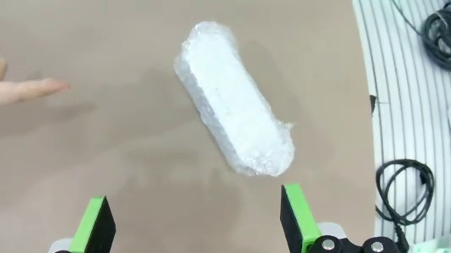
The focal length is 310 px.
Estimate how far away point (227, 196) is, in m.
0.360
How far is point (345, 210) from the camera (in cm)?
35.7
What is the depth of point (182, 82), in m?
0.382
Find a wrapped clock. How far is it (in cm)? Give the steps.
Position in the image: (234, 98)
Endpoints: (189, 35), (279, 174)
Apparent size = √((279 − 189)² + (174 − 35)²) = 166 px
Actual size ≈ 16.9 cm
Depth = focal length × actual size / apparent size = 310 × 16.9 / 166 = 31.6 cm
